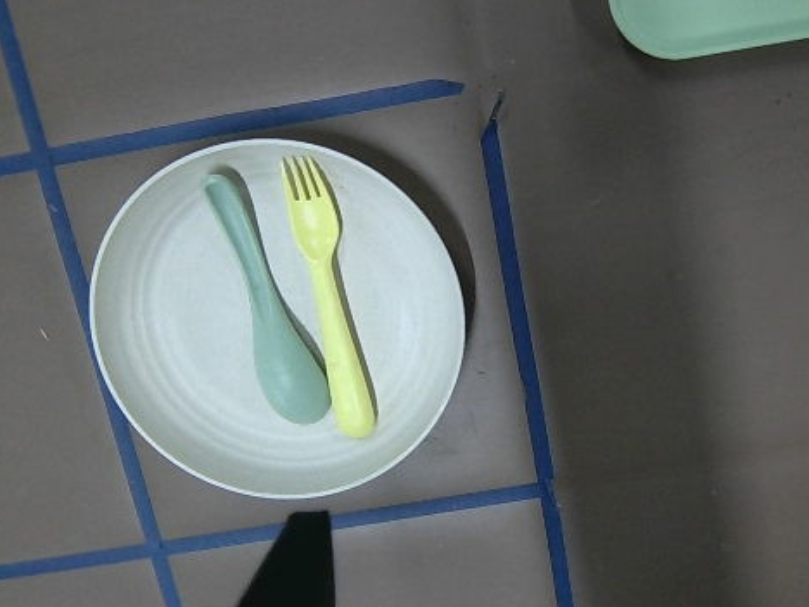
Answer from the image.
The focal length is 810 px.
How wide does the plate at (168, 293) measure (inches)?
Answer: about 7.9 inches
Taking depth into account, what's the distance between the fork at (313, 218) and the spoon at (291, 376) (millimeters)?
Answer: about 91 millimeters
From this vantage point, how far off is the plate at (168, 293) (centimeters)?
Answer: about 45.5 centimeters
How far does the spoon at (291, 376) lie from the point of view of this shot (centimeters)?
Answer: about 45.6 centimeters
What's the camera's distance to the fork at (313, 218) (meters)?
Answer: about 0.436 meters
